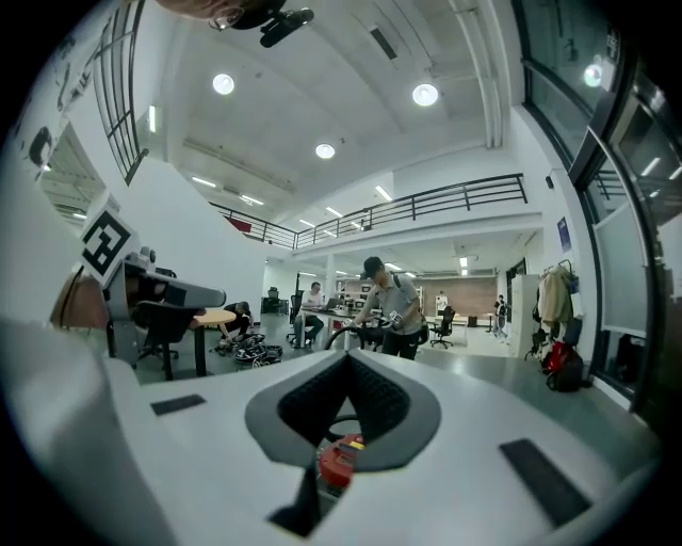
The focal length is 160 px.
viewer distance to the spot at x=362, y=235 = 4.52 m
the spot at x=379, y=218 depth from viewpoint = 4.61 m
depth of the spot at x=454, y=179 = 3.34 m
Euclidean distance the spot at x=281, y=178 to the spot at x=362, y=235 = 5.09 m
the spot at x=281, y=178 depth from viewpoint = 6.47 m
the spot at x=336, y=132 distance from lens = 4.30 m
farther from camera (the spot at x=367, y=242 vs the spot at x=218, y=369) = the spot at x=367, y=242
dist the spot at x=379, y=218 to the spot at x=336, y=132 = 3.26 m
